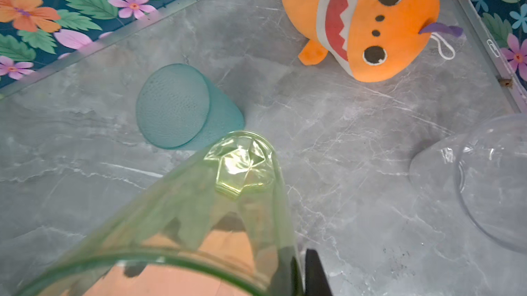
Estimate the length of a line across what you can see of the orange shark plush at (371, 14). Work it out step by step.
Physical span ≈ 17.9 cm
Edges: (282, 1), (431, 24)
Apparent span = √((431 − 282)² + (24 − 1)²) = 151 px
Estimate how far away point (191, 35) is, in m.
0.369
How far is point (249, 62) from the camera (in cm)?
34.5
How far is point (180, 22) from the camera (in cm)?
37.6
